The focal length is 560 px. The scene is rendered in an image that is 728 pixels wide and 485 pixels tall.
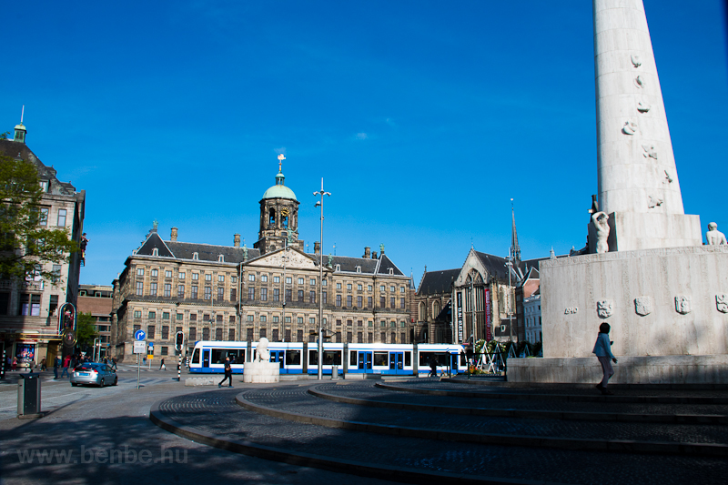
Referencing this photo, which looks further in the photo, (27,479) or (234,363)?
(234,363)

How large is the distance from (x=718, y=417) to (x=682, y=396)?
1802mm

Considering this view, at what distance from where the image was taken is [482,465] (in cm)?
623

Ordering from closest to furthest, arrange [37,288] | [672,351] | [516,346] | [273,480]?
1. [273,480]
2. [672,351]
3. [516,346]
4. [37,288]

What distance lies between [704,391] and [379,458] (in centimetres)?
668

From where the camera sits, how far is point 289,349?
41094 mm

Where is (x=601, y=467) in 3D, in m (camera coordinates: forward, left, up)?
(5.91, -2.53, -2.39)

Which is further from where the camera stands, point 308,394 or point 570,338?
point 308,394

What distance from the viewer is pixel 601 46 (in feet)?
45.0

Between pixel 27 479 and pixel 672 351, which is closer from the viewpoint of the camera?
pixel 27 479

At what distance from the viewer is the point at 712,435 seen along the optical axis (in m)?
6.80

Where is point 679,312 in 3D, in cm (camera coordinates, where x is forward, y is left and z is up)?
(1109, -629, -140)

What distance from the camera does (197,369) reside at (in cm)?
4066

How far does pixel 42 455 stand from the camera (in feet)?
25.9

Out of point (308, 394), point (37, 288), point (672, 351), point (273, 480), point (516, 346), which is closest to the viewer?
point (273, 480)

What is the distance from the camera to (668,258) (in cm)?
1130

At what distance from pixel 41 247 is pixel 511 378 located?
25614mm

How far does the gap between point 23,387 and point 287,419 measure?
257 inches

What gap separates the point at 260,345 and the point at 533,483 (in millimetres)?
23592

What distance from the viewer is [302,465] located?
6.91 metres

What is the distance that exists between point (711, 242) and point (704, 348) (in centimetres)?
240

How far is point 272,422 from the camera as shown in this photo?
10.5 m

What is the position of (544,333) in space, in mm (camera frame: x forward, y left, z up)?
(12836, -4166, -2099)
